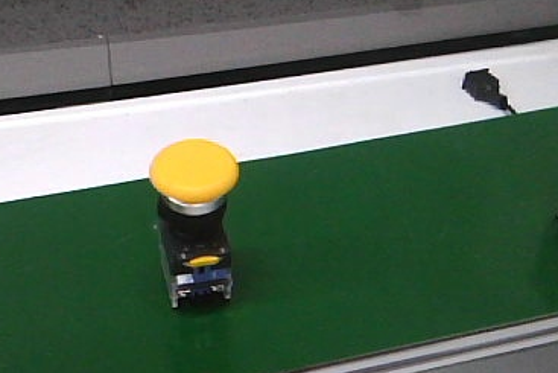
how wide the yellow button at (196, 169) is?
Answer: Approximately 3.6 cm
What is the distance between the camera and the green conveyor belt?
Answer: Approximately 35.6 cm
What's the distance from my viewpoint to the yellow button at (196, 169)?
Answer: Approximately 30.3 cm
